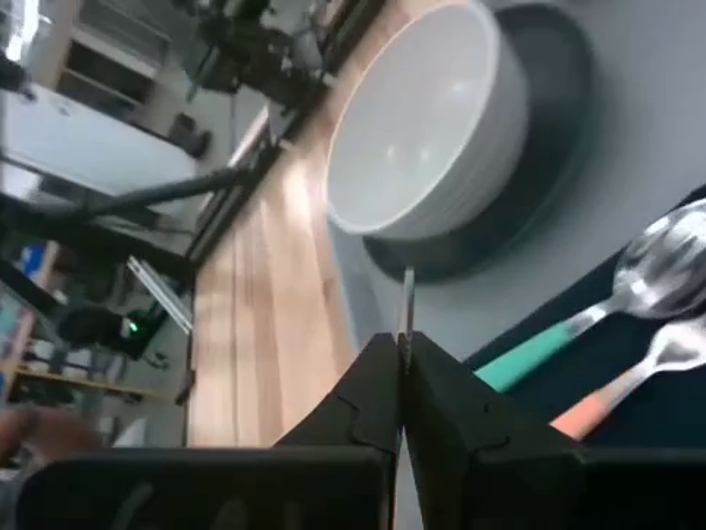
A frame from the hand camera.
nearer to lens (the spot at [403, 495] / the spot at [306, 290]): the spot at [403, 495]
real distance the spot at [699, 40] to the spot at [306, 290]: 36.5 cm
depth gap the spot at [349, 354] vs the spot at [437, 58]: 7.4 cm
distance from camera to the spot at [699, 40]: 24.4 cm
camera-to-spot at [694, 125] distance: 23.2 cm
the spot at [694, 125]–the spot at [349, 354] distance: 27.8 cm
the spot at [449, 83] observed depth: 33.5 cm
